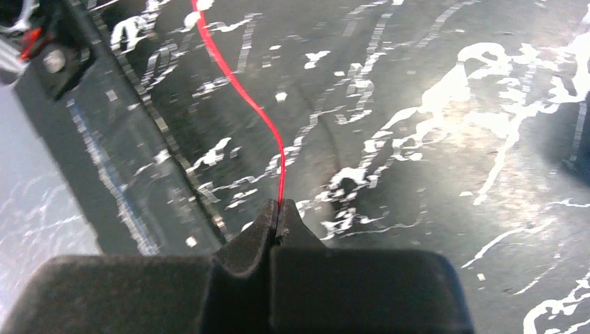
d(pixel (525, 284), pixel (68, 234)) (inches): 15.0
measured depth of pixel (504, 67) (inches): 6.5
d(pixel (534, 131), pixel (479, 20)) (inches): 2.7
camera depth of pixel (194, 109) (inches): 9.4
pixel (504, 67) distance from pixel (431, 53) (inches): 1.6
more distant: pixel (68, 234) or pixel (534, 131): pixel (68, 234)
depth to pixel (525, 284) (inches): 6.6
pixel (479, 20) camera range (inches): 6.6
